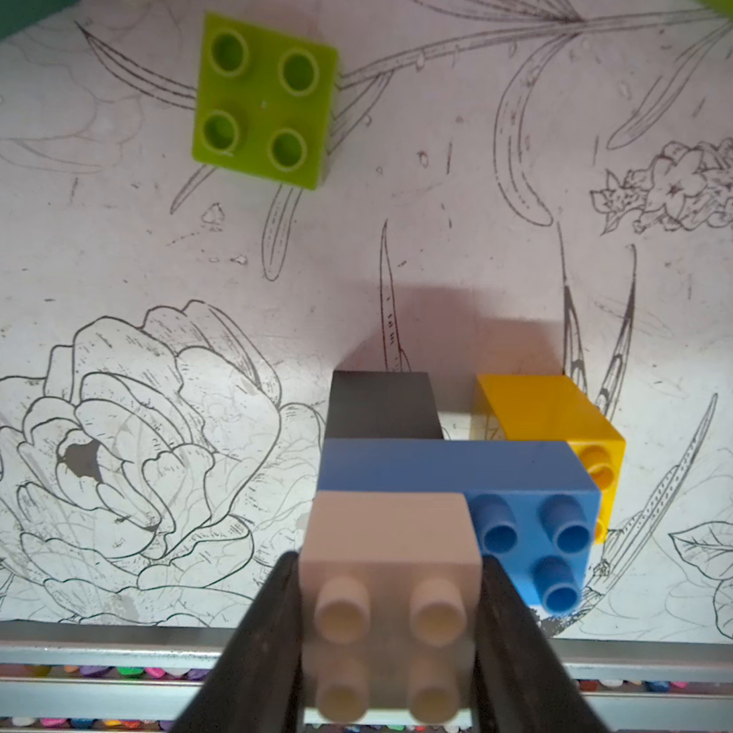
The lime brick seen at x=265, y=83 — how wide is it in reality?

around 0.032 m

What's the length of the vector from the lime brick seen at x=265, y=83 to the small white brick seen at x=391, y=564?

around 0.101 m

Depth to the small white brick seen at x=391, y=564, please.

around 0.076 m

